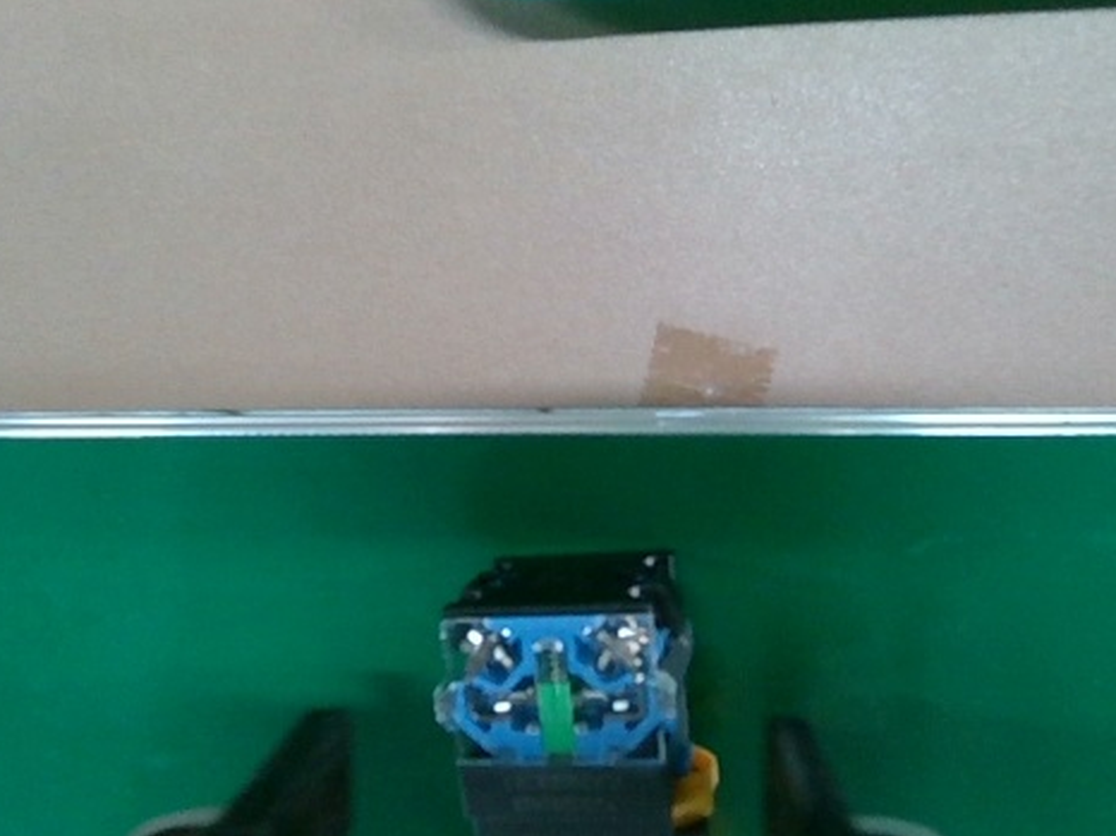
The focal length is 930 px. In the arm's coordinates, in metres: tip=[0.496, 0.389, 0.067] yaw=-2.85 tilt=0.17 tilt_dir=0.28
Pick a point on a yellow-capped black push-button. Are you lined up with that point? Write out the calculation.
Yellow-capped black push-button: at (559, 741)
Spot straight below the gripper: (562, 755)
Offset right in the image ≈ 0.006 m
Offset up in the image ≈ 0.018 m
Image right, in the arm's axes = (cos(yaw), sin(yaw)) = (cos(-2.85), sin(-2.85)) = (-0.958, -0.287)
Image up, in the arm's axes = (-sin(yaw), cos(yaw)) = (0.287, -0.958)
Move = offset right × image right + offset up × image up = 0.006 × (-0.958, -0.287) + 0.018 × (0.287, -0.958) = (-0.001, -0.019) m
New position = tip + move = (0.496, 0.389) + (-0.001, -0.019) = (0.495, 0.370) m
Length of the move = √((-0.001)² + (-0.019)²) = 0.019 m
Lined up (within 0.02 m)? 0.019 < 0.02, so yes
